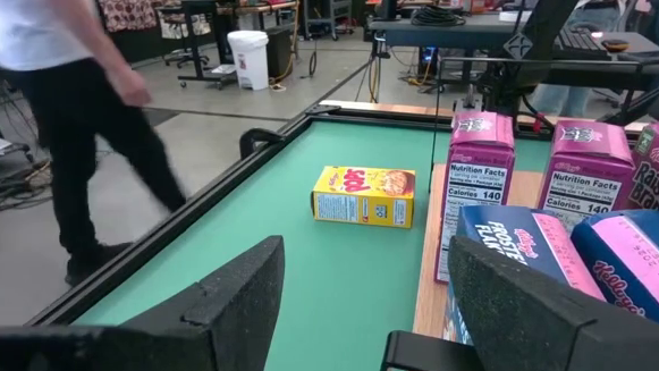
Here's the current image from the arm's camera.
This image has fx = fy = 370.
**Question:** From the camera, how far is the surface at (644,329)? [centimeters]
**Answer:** 5 centimeters

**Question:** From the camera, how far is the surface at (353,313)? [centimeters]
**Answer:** 33 centimeters

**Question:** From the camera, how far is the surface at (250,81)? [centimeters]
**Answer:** 334 centimeters

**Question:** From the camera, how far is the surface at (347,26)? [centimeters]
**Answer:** 456 centimeters

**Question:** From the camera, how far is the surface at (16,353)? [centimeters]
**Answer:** 4 centimeters

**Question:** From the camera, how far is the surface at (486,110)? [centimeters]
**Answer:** 64 centimeters

